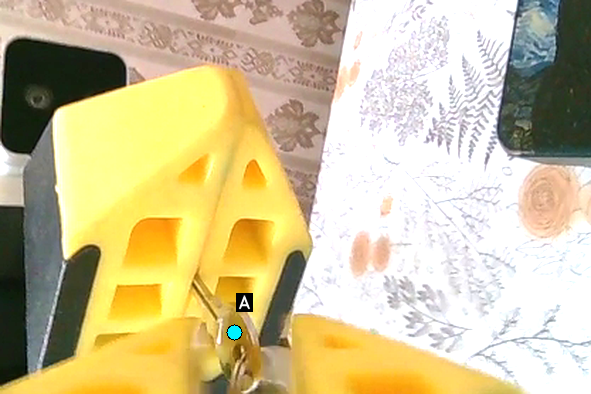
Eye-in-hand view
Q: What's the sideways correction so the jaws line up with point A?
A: Left 0.002 m
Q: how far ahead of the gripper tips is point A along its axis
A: 0.013 m
